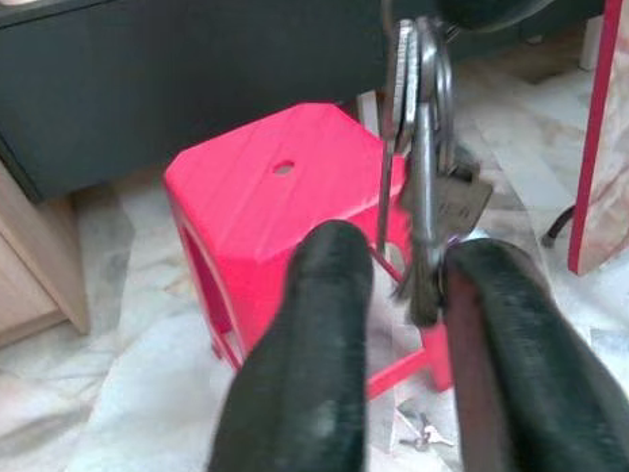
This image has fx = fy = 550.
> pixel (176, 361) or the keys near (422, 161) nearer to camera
the keys near (422, 161)
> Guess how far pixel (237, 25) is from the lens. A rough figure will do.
approx. 103 cm
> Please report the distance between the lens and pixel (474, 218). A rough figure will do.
approx. 13 cm
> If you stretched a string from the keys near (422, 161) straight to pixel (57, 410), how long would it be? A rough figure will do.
approx. 109 cm
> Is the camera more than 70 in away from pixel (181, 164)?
nope
